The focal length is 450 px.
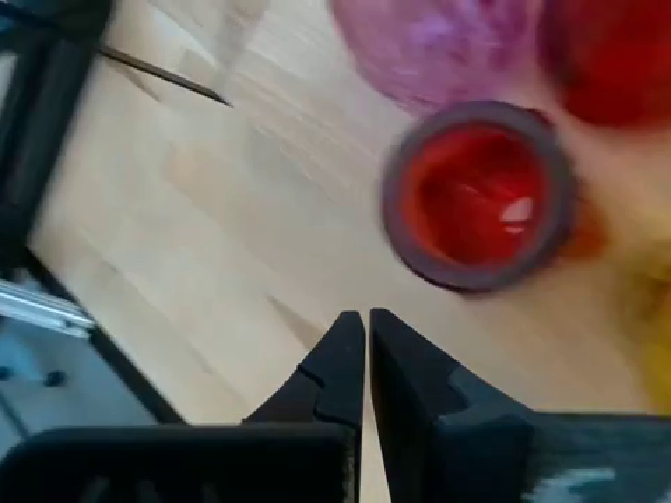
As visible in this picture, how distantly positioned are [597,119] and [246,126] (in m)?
0.209

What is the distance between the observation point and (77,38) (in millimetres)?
340

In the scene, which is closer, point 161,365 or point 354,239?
point 354,239

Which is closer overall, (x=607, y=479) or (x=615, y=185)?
(x=607, y=479)

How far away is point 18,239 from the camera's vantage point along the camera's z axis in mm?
398

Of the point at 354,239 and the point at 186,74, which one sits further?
the point at 186,74

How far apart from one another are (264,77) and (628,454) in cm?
23.6

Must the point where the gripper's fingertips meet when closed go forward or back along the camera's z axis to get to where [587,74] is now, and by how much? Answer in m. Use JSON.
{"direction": "forward", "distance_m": 0.029}

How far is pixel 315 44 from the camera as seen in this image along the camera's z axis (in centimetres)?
22.4

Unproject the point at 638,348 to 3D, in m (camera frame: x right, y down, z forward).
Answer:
(0.112, 0.036, 0.170)

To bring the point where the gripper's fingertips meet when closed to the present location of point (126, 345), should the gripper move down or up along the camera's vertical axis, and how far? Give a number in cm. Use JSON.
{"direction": "down", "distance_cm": 5.7}

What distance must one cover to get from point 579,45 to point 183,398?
1.045ft

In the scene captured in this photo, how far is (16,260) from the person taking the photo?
1.326 feet

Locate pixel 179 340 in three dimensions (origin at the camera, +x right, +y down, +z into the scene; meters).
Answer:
(-0.115, 0.065, 0.331)

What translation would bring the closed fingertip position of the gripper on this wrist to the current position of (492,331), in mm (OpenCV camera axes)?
(59, 15, 84)

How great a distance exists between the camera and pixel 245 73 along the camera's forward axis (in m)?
0.242

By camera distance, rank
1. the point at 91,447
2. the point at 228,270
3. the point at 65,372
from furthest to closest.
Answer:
the point at 65,372 > the point at 228,270 > the point at 91,447

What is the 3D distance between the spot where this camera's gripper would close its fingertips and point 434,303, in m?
0.146

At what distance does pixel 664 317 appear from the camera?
166mm

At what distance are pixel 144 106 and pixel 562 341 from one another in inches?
12.43

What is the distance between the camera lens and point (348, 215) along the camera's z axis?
0.878ft

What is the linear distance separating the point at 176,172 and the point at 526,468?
325mm

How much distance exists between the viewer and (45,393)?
1.724m

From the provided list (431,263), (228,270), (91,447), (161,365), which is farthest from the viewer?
(161,365)

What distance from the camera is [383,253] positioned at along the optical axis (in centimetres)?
25.9

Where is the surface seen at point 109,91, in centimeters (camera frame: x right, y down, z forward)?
(-18.0, -12.7, 35.3)

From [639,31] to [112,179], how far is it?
1.142ft
